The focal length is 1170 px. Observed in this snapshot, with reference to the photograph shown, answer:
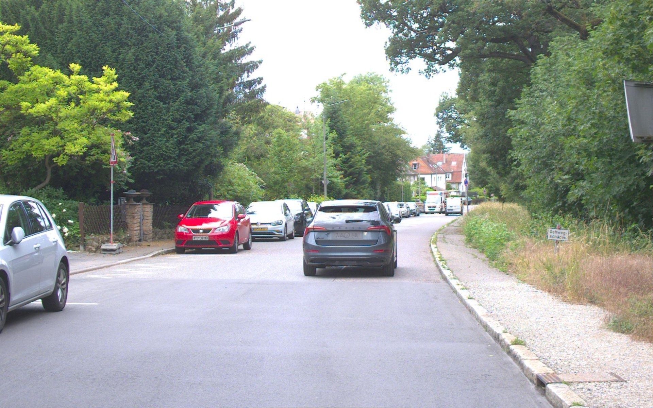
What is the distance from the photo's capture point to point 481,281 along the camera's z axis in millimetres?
19458

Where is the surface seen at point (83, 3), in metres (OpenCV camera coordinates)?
(-7.65, -6.22, 37.08)

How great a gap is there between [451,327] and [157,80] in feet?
74.0

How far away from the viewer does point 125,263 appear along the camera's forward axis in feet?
84.1

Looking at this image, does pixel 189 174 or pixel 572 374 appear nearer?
pixel 572 374

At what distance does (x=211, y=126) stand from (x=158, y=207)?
9.91ft

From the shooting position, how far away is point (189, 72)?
34829 millimetres

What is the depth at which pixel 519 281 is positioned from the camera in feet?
64.0

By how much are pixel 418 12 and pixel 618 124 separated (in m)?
28.9

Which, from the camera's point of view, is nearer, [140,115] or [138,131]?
[140,115]

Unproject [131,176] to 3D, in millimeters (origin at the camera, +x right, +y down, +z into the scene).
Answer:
(-5389, -640, 32495)

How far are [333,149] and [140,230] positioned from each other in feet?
152

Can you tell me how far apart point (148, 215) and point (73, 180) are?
7.80ft

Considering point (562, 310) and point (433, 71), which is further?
point (433, 71)

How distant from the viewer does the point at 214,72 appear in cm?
3548

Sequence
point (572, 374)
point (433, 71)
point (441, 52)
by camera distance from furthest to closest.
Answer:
point (433, 71) → point (441, 52) → point (572, 374)

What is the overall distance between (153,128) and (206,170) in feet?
11.2

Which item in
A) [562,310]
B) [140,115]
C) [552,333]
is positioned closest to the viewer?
[552,333]

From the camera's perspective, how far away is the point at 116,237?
101ft

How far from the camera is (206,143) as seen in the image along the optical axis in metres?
35.6

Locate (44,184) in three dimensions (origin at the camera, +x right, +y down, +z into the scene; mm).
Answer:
(-7324, -399, 30476)

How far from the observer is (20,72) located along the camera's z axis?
35.8m

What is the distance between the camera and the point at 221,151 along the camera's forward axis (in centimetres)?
3753
